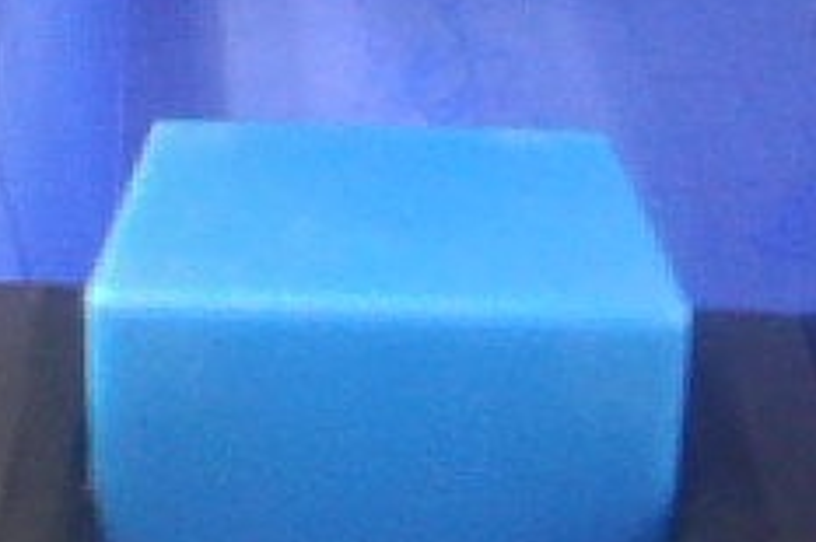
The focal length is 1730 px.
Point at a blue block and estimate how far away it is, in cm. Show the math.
Position in the image: (390, 354)
Edge pixels: (94, 465), (675, 472)
Size in the image = √((675 - 94)² + (472 - 465)²) = 581 px
True size ≈ 3.3 cm
Depth = focal length × true size / size in the image = 1730 × 3.3 / 581 = 9.8 cm
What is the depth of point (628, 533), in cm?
10.0
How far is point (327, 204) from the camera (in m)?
0.113
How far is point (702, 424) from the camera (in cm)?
10.1
